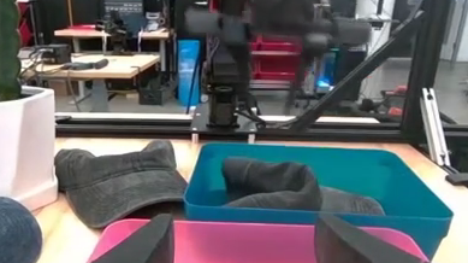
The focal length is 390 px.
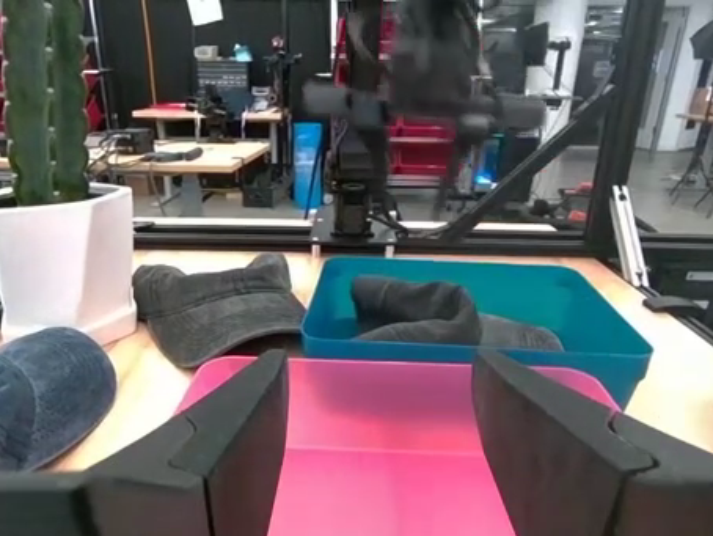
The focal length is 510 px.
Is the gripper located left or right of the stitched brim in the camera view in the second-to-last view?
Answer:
right
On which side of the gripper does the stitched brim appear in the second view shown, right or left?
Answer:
left
